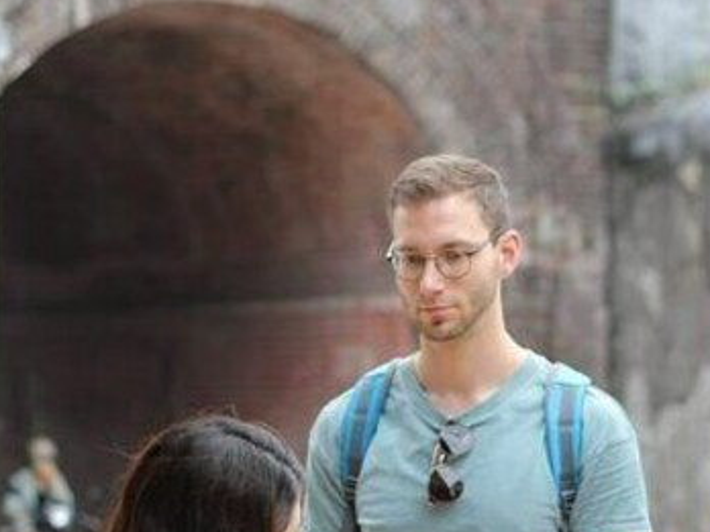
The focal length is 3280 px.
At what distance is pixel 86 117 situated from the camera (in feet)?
71.9

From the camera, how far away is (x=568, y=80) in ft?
65.9

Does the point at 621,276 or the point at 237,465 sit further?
the point at 621,276

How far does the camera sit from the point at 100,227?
76.3 ft

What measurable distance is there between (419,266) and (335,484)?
0.46 m

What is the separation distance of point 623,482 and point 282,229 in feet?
49.6

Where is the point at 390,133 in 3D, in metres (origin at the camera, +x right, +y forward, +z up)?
(0.21, 19.71, 0.79)

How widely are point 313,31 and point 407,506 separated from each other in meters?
13.6

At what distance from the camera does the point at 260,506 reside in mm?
4671

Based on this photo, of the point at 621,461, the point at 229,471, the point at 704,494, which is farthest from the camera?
the point at 704,494

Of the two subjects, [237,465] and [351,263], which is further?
[351,263]

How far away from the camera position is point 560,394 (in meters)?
5.87

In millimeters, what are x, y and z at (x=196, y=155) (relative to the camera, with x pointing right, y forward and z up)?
(-1028, 21443, 716)

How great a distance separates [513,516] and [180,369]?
55.6ft

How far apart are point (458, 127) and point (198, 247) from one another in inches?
121

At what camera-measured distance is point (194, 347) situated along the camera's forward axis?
2235 centimetres

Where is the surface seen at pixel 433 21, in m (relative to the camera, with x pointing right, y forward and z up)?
(0.47, 19.49, 1.45)

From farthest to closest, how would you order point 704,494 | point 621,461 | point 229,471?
point 704,494 → point 621,461 → point 229,471

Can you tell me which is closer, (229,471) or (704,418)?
(229,471)

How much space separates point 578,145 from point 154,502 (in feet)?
50.8

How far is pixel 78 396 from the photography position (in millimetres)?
23957

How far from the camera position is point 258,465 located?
185 inches

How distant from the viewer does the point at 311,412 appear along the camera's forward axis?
2059 centimetres
